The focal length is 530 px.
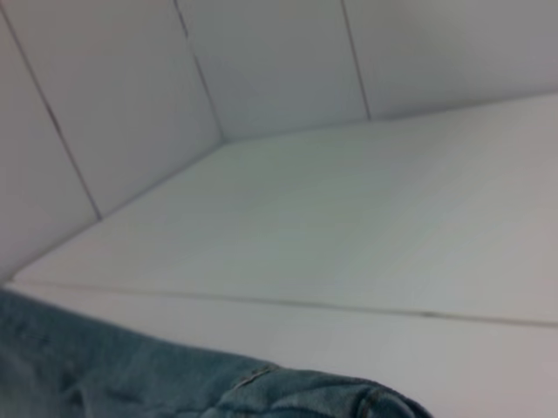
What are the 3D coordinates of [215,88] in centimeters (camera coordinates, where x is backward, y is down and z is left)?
(-113.9, -26.3, 14.8)

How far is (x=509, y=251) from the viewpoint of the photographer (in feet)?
1.521

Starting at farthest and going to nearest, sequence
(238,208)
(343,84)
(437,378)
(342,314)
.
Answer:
1. (343,84)
2. (238,208)
3. (342,314)
4. (437,378)

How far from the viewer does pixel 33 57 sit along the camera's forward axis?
86.2 cm

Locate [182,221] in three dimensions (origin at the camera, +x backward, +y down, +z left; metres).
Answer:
(-0.825, 0.017, 0.159)

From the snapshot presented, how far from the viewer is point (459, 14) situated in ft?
2.774

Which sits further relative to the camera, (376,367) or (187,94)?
(187,94)

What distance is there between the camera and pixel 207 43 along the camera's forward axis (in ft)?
3.564

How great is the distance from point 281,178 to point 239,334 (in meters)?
0.425

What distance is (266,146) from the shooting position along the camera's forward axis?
3.579 ft

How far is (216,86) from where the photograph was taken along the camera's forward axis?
1135mm

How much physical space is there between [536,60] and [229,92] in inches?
23.30

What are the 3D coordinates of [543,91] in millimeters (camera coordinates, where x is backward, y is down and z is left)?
(-849, -191, -412)

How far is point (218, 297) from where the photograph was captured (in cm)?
55.5

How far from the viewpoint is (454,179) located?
0.645 meters

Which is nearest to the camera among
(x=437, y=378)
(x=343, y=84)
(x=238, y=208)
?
(x=437, y=378)

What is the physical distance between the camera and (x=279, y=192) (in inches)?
31.86

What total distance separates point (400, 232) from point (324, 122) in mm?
551

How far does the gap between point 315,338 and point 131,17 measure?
78.8cm

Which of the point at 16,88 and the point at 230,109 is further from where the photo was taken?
the point at 230,109

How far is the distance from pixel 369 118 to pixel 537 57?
30.4 cm

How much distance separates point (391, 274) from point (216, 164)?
26.26 inches

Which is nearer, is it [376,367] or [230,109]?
[376,367]
